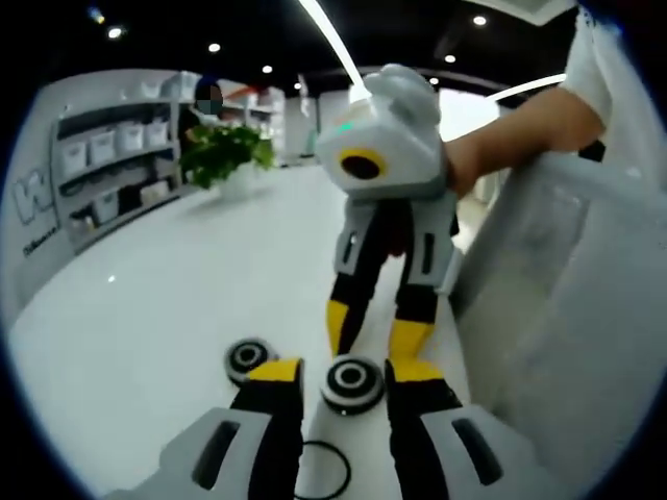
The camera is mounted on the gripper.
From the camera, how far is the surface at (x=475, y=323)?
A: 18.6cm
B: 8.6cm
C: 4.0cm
A

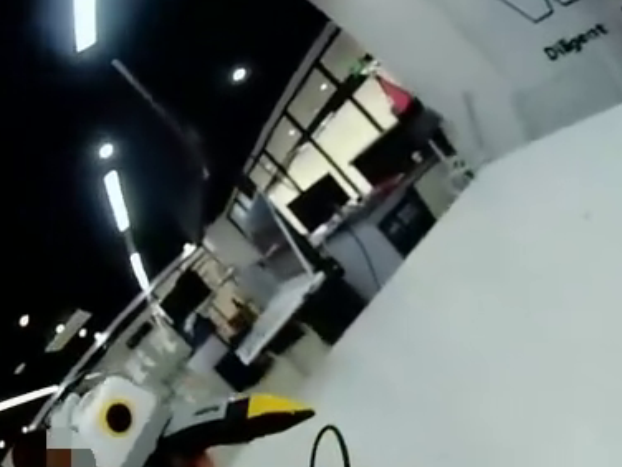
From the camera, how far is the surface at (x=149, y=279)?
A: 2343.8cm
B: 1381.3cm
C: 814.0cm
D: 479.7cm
D

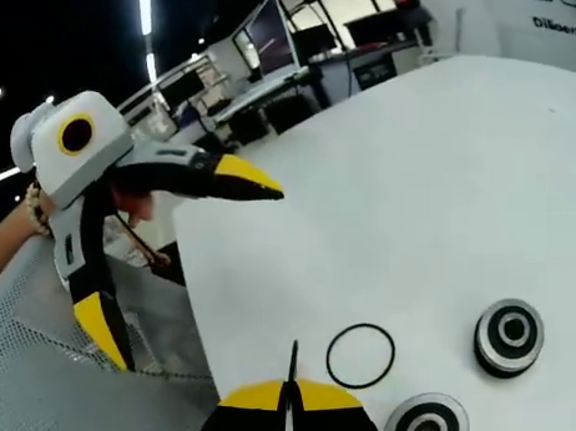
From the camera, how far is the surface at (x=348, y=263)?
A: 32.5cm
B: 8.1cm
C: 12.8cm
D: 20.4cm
D

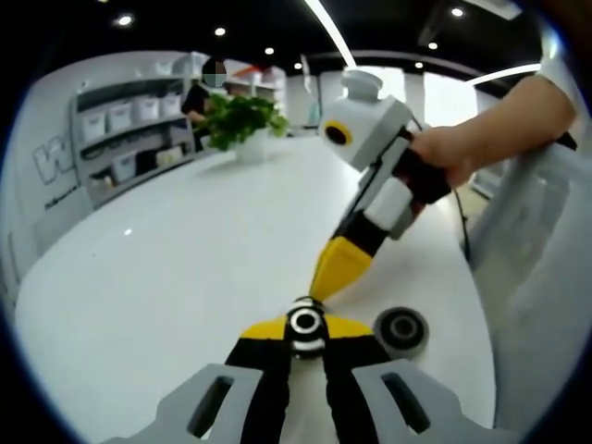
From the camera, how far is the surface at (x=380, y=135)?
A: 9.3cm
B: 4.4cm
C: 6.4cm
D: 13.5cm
D

